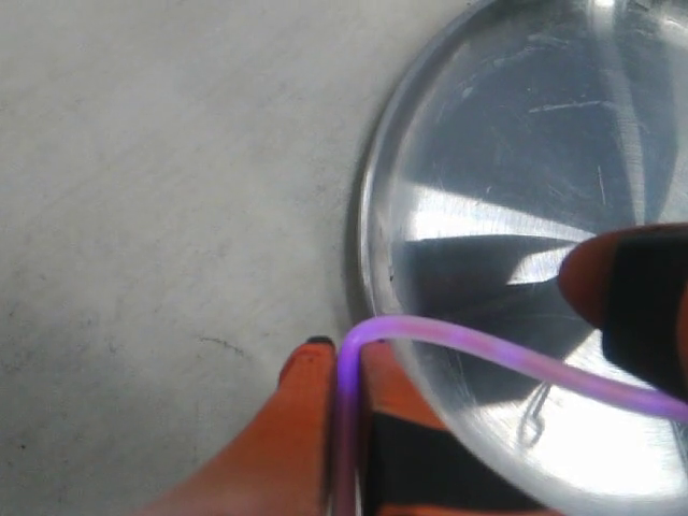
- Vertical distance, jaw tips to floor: 9.5 cm
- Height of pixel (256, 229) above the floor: 0.0 cm
